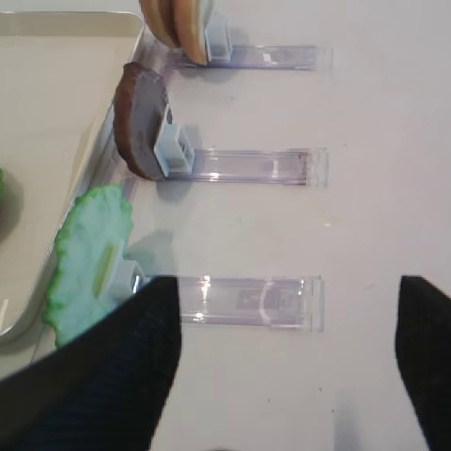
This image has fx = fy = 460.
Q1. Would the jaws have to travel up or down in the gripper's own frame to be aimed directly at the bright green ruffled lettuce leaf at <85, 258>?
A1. down

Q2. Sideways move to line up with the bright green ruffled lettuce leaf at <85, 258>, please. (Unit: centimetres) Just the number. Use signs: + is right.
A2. -11.8

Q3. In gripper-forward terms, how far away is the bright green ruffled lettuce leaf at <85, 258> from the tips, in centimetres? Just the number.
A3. 13.6

